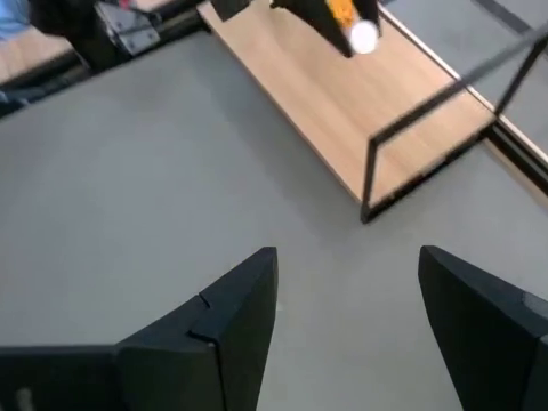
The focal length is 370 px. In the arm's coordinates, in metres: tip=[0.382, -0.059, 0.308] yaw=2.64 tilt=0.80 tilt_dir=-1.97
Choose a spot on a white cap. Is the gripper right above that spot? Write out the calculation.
White cap: at (363, 32)
Where the gripper would land: (364, 346)
Offset right in the picture: about 0.011 m
Offset up in the picture: about 0.231 m
Picture right, in the arm's axes = (cos(yaw), sin(yaw)) = (cos(2.64), sin(2.64)) = (-0.877, 0.481)
Picture up, in the arm's axes = (-sin(yaw), cos(yaw)) = (-0.481, -0.877)
Move = offset right * picture right + offset up * picture up = 0.011 * (-0.877, 0.481) + 0.231 * (-0.481, -0.877) = (-0.121, -0.197) m
Goal = tip + move = (0.382, -0.059) + (-0.121, -0.197) = (0.261, -0.256) m
Distance to move = sqrt((-0.121)^2 + (-0.197)^2) = 0.231 m
Lined up (within 0.02 m)? 0.231 >= 0.02, so no
